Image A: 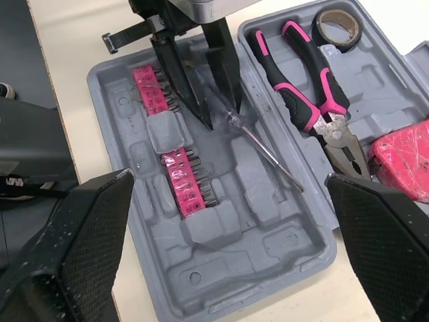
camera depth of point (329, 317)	7 inches
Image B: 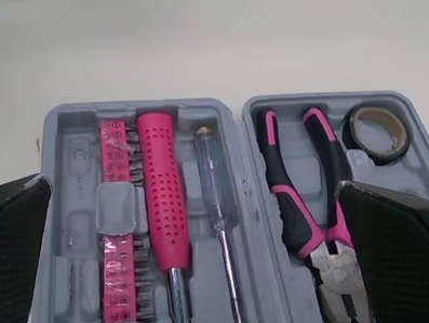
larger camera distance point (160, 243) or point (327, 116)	point (327, 116)
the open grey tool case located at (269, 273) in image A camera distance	7 inches
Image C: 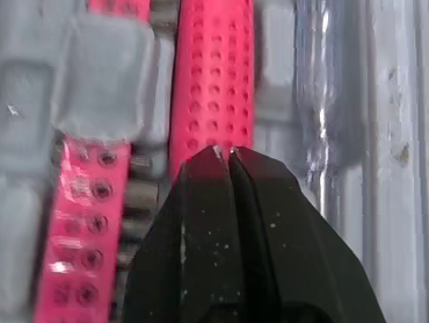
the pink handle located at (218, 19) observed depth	5 inches
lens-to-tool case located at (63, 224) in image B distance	9 inches
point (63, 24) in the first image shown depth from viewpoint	10 inches
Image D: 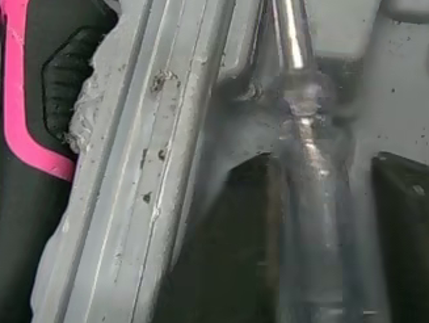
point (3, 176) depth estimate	4 inches
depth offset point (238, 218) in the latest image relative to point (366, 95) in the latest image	-1 inch
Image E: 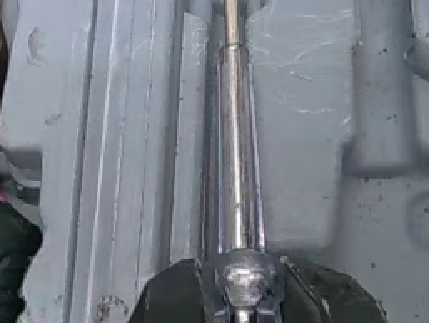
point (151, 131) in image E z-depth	5 inches
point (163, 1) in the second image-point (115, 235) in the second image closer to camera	point (115, 235) in the second image
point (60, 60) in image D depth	4 inches
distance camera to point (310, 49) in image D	4 inches
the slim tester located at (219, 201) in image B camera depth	10 inches
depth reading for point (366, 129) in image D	4 inches
